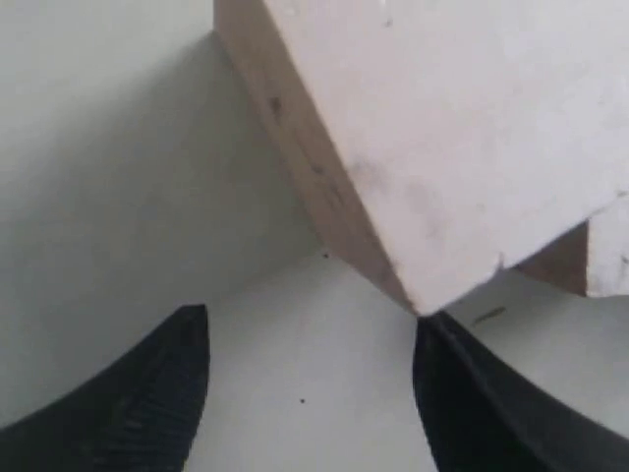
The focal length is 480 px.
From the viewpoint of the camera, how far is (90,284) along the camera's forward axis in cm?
15.5

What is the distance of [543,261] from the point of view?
0.166 m

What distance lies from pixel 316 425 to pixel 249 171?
0.308ft

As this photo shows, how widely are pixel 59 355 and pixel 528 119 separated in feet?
0.493

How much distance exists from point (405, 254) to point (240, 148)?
0.088 metres

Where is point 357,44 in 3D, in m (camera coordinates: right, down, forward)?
(0.008, -0.029, 0.085)

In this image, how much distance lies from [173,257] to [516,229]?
10.9 cm

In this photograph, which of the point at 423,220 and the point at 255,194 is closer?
the point at 423,220

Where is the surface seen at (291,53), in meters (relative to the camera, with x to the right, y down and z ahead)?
(-0.004, -0.027, 0.083)

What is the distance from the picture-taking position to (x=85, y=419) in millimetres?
69

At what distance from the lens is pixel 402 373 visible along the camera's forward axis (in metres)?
0.180

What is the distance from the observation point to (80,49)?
149mm

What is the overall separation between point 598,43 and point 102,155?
0.135m

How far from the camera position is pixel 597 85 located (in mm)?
95

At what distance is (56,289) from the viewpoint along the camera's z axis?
0.153 metres

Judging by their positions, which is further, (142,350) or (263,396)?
(263,396)

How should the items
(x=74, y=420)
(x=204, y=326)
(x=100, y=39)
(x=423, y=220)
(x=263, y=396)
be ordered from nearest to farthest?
(x=74, y=420)
(x=423, y=220)
(x=204, y=326)
(x=100, y=39)
(x=263, y=396)

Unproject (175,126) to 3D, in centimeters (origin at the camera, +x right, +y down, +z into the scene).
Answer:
(-4.4, -2.8, 15.6)

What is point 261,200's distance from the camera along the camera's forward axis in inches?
6.46

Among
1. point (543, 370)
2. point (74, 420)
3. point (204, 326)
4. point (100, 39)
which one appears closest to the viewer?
point (74, 420)

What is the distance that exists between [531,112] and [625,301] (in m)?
0.145

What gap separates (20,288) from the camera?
0.496 ft

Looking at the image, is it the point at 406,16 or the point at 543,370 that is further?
the point at 543,370
